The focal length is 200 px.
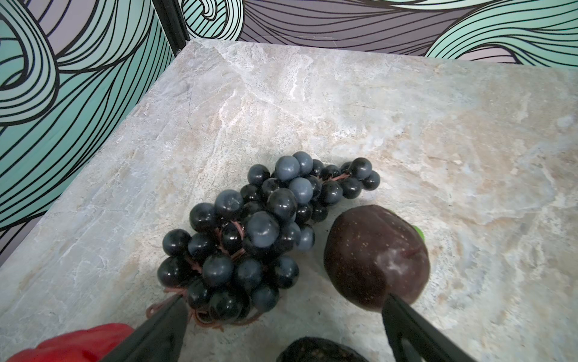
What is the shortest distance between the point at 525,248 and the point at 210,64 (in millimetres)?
419

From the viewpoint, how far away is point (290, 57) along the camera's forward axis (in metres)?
0.331

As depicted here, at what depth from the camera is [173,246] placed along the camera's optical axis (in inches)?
5.36

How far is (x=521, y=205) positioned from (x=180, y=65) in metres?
0.451

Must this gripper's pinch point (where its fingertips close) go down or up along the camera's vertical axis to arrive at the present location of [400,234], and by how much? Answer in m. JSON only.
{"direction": "up", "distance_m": 0.026}

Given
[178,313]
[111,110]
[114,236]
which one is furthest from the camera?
[111,110]

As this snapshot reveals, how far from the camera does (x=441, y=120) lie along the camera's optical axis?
0.251 m

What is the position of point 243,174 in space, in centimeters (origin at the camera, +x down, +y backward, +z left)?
(-1.1, -20.7, 4.2)

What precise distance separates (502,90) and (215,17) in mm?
467

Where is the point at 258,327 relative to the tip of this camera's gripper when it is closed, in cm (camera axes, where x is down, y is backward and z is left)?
(4.0, -4.5, 1.7)

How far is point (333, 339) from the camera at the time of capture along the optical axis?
0.136 metres

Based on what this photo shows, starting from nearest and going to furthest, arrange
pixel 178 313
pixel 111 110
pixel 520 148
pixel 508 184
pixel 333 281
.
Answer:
pixel 178 313 → pixel 333 281 → pixel 508 184 → pixel 520 148 → pixel 111 110

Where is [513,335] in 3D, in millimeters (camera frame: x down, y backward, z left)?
(94, -137, -155)

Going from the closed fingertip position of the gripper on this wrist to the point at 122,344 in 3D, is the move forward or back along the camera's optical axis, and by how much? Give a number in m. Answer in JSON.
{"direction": "back", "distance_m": 0.029}

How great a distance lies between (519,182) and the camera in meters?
0.202

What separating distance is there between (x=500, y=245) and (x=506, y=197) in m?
0.054

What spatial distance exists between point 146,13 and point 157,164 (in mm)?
281

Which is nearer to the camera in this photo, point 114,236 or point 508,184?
point 114,236

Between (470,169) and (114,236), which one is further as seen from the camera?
(470,169)

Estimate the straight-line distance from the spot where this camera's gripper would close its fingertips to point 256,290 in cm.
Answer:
3.6

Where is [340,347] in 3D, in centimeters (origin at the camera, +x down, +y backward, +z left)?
(7.5, -10.2, -2.8)

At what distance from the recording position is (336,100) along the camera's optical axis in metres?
0.271

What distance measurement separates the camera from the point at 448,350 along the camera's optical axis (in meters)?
0.061

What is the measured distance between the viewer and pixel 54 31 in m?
0.221

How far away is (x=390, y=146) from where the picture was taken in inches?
8.98

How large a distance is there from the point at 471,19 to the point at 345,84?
22.7 centimetres

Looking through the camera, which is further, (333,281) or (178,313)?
(333,281)
